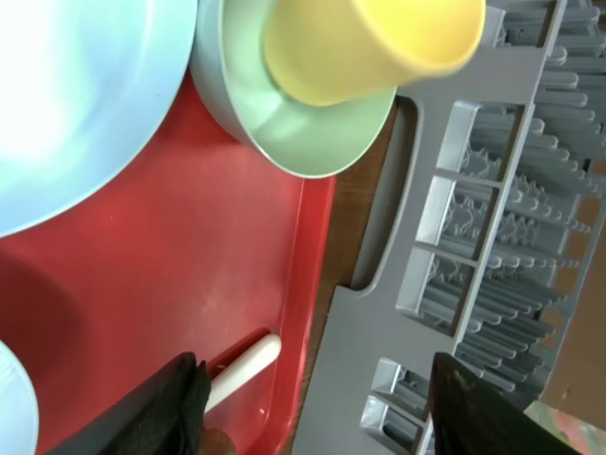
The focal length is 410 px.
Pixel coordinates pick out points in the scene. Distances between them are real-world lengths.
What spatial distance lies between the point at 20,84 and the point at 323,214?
16.8cm

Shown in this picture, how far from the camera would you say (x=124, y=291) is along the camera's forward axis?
0.646 feet

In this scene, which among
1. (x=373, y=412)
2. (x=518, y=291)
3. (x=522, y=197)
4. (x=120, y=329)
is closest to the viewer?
(x=120, y=329)

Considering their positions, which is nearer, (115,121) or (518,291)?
(115,121)

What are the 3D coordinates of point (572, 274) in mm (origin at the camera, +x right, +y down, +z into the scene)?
(426, 75, 626)

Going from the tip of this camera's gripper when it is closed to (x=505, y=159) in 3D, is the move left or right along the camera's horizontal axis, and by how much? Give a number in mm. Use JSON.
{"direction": "right", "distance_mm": 123}

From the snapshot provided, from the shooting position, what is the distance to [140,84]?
0.534ft

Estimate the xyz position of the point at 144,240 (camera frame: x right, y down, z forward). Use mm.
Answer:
(-75, 6, 197)

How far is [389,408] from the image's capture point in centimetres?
30.1

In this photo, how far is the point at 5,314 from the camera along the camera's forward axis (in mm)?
165

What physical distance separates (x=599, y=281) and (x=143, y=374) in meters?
0.775

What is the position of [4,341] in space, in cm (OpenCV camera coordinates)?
(-12.0, 4.6, 16.7)

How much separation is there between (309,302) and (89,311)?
0.137 m

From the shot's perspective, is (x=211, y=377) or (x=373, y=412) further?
(x=373, y=412)

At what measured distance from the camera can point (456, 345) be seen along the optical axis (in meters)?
0.266

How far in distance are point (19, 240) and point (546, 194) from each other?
637mm

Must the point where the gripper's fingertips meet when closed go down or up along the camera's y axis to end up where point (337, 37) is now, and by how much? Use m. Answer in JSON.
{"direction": "up", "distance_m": 0.104}

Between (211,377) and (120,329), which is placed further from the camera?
(211,377)

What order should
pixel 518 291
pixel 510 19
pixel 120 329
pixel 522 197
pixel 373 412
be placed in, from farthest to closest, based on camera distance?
pixel 518 291 > pixel 522 197 > pixel 373 412 > pixel 510 19 > pixel 120 329

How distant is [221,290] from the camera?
0.238m

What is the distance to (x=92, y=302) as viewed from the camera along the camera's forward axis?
18.8 centimetres

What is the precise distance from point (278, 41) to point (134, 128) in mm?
76

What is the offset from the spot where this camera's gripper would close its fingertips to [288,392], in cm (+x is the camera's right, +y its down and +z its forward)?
(-1.3, 8.6, 20.2)

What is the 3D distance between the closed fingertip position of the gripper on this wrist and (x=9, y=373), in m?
0.106

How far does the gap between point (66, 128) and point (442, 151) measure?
0.217m

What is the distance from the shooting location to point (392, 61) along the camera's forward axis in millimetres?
144

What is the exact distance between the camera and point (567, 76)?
32.5cm
